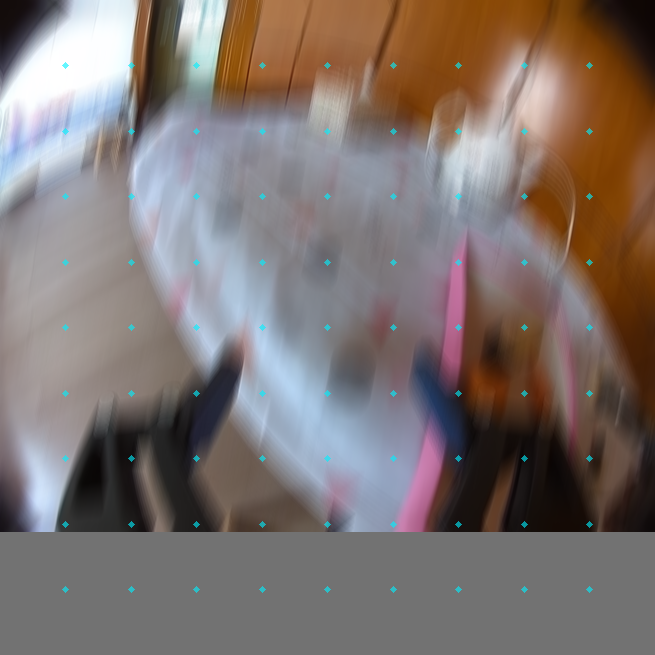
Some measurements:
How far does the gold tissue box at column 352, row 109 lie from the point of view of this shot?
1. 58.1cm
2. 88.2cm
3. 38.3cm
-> 3. 38.3cm
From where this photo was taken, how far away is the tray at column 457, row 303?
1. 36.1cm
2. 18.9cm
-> 2. 18.9cm
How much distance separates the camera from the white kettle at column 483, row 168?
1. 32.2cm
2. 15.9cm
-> 1. 32.2cm
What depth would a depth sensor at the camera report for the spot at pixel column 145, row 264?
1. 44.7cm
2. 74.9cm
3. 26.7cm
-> 2. 74.9cm
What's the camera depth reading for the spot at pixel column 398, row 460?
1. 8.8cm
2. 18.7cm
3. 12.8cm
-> 3. 12.8cm
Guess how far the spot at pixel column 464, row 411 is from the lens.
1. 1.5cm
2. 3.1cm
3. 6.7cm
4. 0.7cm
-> 3. 6.7cm
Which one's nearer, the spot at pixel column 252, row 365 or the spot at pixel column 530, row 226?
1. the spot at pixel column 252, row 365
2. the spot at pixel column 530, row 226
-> 1. the spot at pixel column 252, row 365
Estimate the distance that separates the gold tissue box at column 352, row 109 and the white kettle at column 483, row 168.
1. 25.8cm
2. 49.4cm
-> 1. 25.8cm
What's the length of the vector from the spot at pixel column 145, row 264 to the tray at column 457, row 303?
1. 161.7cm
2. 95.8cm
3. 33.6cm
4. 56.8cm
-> 2. 95.8cm
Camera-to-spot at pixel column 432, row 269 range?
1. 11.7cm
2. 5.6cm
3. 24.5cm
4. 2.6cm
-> 3. 24.5cm
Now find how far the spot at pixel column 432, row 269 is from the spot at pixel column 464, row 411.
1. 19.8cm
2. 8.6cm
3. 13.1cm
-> 1. 19.8cm
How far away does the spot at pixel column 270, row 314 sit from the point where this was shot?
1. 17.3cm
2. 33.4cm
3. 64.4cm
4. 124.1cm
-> 1. 17.3cm
